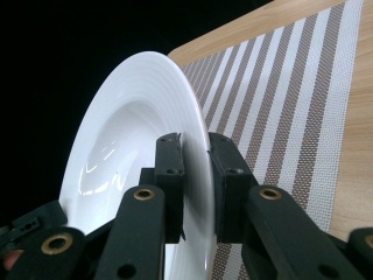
Is the plate located at [130, 133] less than 19 inches away from where the picture was taken? Answer in JSON.
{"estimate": true}
Is the surface at [109, 157] less than 5.4 inches away from where the picture was taken? Answer in JSON.
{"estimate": false}
Is the surface at [87, 37] less than 80 inches away from where the picture was taken? Answer in JSON.
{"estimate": true}
Is the surface at [133, 35] less than 70 inches away from where the picture was taken? Answer in JSON.
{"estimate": true}
